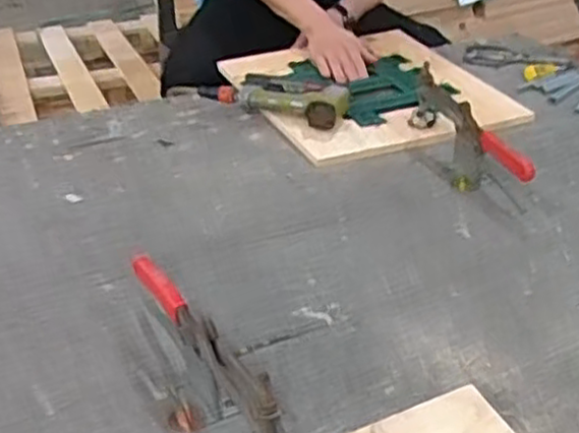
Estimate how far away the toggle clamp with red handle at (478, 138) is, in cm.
109.0
